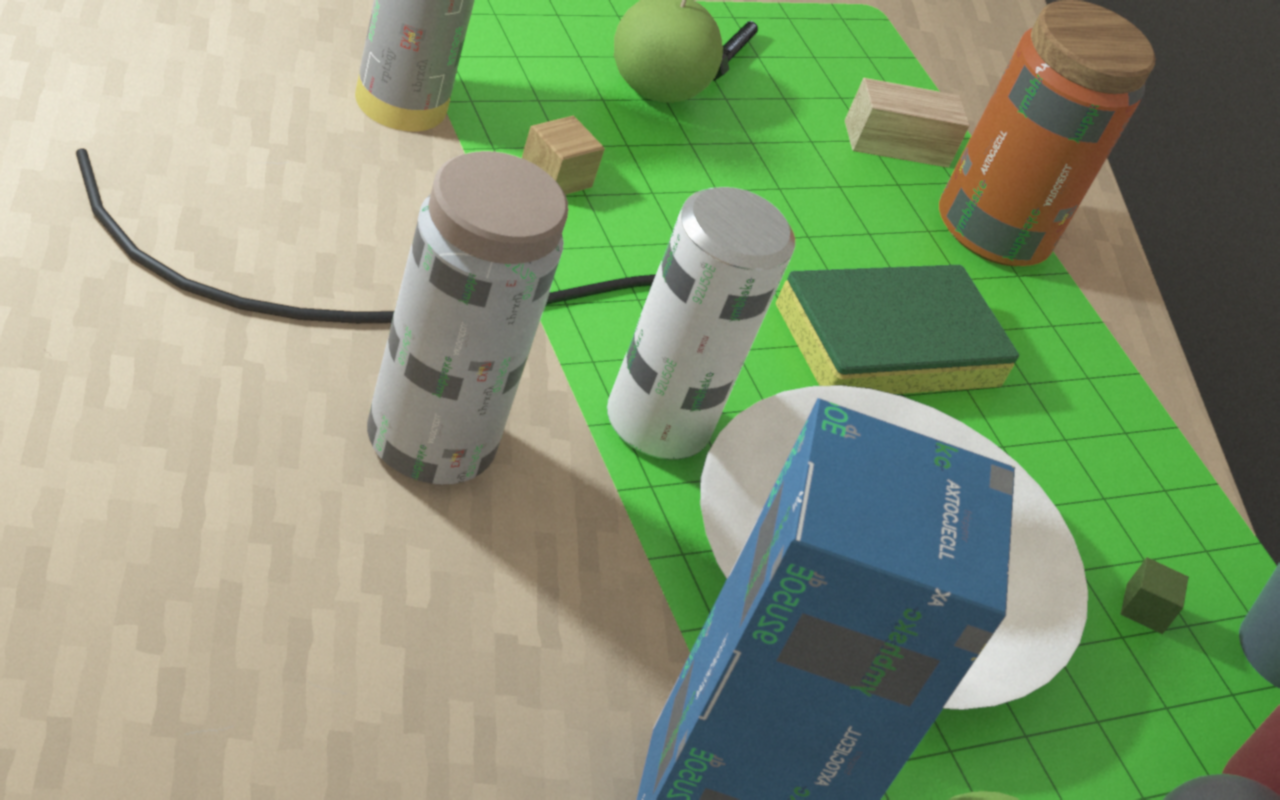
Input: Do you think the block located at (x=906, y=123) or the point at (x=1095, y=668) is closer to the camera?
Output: point at (x=1095, y=668)
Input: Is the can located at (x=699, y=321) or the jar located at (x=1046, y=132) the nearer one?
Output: can
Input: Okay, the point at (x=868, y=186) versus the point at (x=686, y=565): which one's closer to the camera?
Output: point at (x=686, y=565)
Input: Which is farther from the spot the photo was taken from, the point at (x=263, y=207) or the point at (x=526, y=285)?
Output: point at (x=263, y=207)
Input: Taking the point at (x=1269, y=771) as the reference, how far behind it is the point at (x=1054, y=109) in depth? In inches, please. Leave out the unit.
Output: 7.6
